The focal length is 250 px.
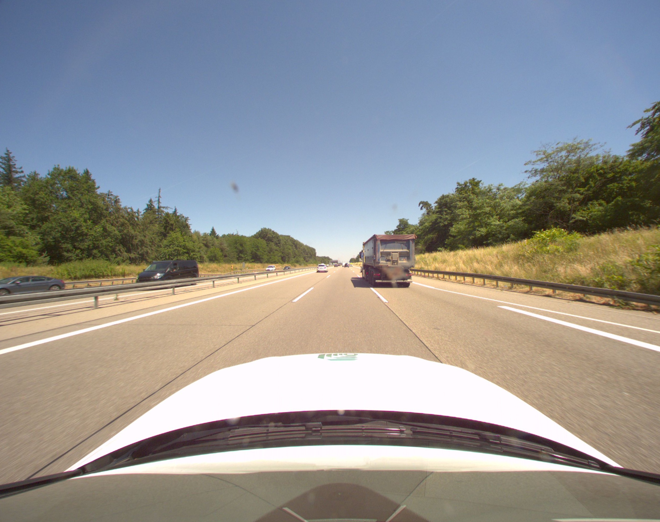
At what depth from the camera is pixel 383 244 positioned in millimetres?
14299

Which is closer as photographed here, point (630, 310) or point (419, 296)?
point (630, 310)

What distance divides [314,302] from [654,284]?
12.3m

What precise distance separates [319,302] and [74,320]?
7181mm

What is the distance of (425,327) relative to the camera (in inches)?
227

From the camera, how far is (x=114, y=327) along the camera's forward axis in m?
6.08

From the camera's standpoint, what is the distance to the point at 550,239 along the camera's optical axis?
15.9 meters

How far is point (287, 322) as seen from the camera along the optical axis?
6439 millimetres

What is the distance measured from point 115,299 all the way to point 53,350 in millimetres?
8085

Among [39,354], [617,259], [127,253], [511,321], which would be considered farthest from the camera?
[127,253]

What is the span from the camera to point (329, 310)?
799 centimetres

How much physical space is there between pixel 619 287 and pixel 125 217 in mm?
64784

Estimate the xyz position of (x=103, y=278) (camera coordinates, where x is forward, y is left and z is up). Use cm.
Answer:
(3012, 2817, -230)

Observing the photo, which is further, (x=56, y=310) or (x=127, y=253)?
(x=127, y=253)

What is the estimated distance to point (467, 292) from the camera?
12.5 m

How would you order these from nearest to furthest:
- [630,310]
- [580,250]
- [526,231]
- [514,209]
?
[630,310] → [580,250] → [526,231] → [514,209]

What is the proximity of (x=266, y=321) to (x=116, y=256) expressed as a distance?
53.7m

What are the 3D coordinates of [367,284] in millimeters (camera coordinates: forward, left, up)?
(18198, -2423, -1781)

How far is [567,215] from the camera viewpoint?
29177mm

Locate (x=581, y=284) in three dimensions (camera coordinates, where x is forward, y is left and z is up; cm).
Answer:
(1125, -1123, -113)

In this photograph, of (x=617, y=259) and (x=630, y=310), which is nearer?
(x=630, y=310)

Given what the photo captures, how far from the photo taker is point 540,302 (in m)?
9.43

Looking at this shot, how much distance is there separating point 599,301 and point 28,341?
1629cm
